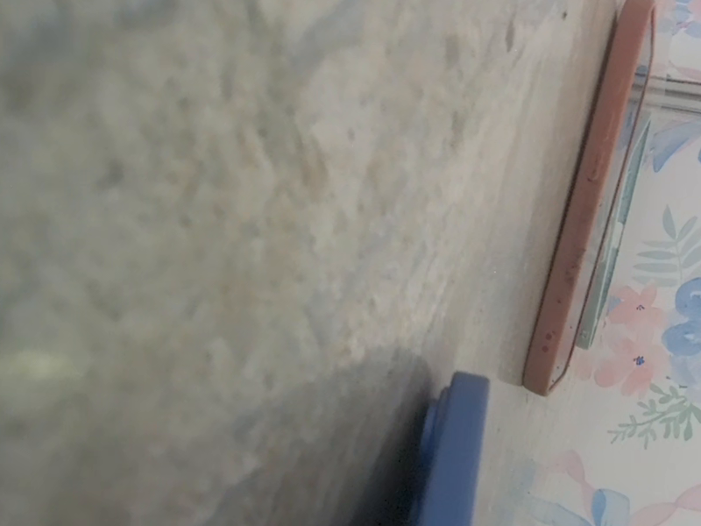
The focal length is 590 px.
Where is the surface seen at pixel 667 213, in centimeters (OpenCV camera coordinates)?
(43.6, -6.3, 76.4)

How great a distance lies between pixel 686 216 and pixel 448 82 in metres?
0.80

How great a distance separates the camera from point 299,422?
0.241 feet

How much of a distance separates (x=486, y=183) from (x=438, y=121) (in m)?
0.04

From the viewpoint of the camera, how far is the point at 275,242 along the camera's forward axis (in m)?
0.06

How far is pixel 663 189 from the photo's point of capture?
769 mm

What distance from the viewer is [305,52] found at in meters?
0.06

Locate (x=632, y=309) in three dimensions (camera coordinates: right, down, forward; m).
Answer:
(0.391, 0.061, 0.776)

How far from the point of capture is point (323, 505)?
0.09m

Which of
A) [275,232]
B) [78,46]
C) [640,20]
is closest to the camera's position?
[78,46]

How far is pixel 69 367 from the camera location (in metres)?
0.04

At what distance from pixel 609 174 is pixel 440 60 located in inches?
6.50

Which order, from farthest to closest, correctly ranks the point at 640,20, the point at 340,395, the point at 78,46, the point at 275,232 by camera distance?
the point at 640,20 > the point at 340,395 > the point at 275,232 > the point at 78,46

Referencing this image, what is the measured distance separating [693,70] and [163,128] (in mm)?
828

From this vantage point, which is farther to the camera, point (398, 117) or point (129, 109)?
point (398, 117)

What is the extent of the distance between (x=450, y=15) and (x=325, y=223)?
37mm

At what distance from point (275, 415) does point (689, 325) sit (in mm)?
819

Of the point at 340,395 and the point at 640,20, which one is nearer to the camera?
the point at 340,395

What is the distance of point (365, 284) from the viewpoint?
80mm

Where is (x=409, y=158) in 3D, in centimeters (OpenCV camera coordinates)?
(0.9, -1.4, 8.3)

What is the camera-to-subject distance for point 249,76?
51 millimetres

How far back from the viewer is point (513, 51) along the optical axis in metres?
0.11
